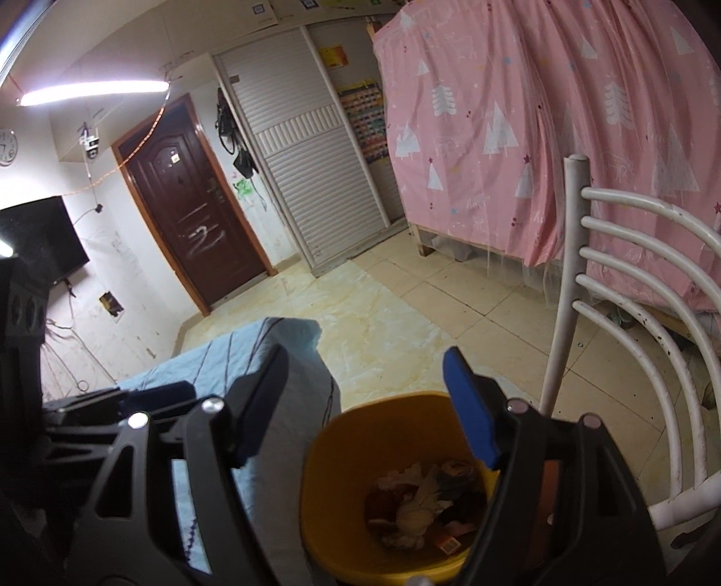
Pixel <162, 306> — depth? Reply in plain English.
Pixel <162, 306> sits about 7 feet away.
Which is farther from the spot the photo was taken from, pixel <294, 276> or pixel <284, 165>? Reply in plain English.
Pixel <294, 276> is the farther one.
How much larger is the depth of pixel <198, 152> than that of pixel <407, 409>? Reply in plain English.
6 feet.
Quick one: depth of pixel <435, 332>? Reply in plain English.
Roughly 4 feet.
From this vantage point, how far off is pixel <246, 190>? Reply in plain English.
7 feet.
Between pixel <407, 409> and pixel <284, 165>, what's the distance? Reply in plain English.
Close to 6 feet.
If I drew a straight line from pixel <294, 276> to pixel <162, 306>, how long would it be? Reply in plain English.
About 5 feet, straight-line.
